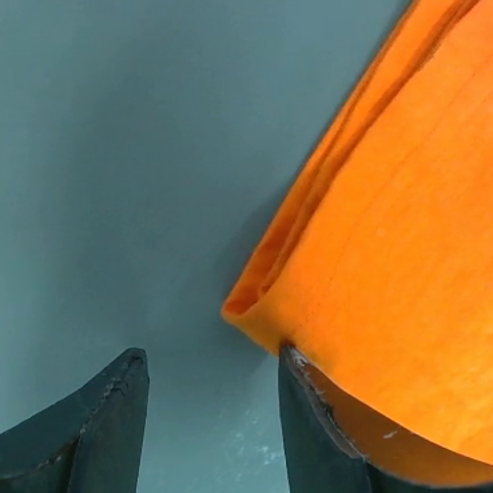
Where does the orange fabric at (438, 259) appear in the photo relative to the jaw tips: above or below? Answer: In the photo, the orange fabric at (438, 259) is above the jaw tips.
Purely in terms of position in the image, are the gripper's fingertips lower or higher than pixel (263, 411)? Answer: The gripper's fingertips are higher in the image.
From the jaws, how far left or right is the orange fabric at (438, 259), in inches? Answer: Maybe 3 in right.
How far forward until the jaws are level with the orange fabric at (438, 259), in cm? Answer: 3 cm in the pointing direction.
